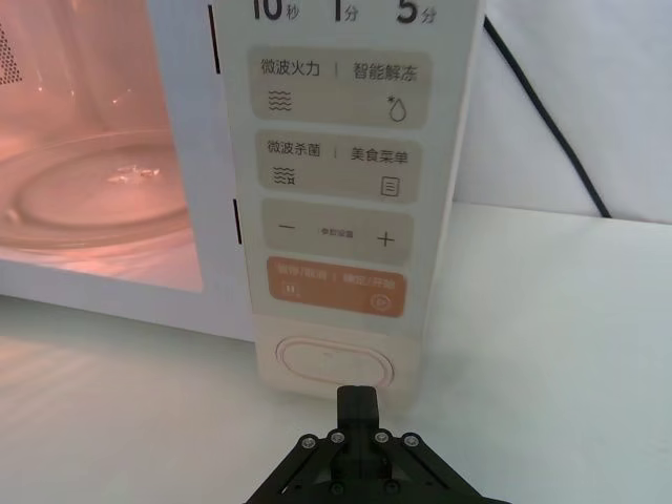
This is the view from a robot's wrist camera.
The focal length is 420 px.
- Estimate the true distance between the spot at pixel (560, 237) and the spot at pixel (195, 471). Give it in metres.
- Around 0.366 metres.
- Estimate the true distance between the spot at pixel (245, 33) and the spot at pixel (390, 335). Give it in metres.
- Around 0.127 metres.
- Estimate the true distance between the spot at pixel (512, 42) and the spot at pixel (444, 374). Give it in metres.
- Around 0.296 metres.
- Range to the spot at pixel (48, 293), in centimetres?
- Around 27.2 centimetres.
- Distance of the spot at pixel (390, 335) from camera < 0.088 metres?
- No.
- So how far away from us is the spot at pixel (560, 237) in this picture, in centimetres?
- Around 39.6 centimetres.
